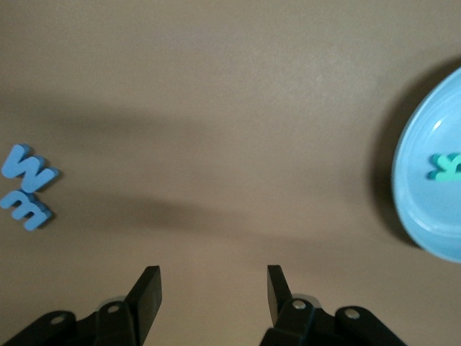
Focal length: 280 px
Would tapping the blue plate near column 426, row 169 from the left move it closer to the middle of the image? no
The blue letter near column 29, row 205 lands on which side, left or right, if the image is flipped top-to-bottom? left
